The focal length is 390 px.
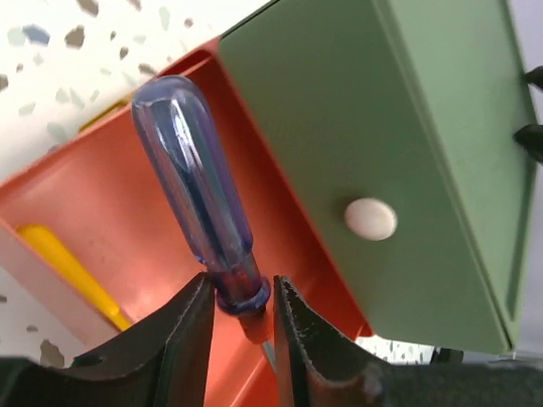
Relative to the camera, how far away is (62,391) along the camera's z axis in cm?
4.0

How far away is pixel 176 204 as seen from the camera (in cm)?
11.1

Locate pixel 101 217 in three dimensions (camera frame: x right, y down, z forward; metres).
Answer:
(-0.095, 0.008, 0.216)

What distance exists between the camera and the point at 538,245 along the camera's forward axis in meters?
0.748

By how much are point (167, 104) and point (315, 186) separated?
0.102 meters

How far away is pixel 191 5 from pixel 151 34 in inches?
2.41

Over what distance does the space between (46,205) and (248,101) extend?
114 mm

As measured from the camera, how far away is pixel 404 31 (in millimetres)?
134

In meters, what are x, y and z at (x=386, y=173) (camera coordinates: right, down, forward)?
(0.047, -0.012, 0.162)

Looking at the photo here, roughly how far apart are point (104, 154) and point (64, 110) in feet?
0.233

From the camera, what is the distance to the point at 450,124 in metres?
0.164

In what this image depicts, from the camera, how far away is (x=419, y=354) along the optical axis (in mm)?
614

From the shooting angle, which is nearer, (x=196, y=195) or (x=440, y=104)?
(x=196, y=195)

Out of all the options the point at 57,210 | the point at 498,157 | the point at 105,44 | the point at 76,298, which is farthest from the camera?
the point at 105,44

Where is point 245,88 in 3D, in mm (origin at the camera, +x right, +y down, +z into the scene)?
(-12, -50, 173)

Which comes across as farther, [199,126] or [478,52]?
[478,52]

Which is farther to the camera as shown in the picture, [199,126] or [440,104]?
[440,104]

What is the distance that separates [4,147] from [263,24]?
182mm

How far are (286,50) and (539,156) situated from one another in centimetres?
20.1

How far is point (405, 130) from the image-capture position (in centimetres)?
14.7

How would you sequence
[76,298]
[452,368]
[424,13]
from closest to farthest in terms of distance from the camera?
1. [452,368]
2. [76,298]
3. [424,13]

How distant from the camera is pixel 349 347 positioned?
3.14 inches

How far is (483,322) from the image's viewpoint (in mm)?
183
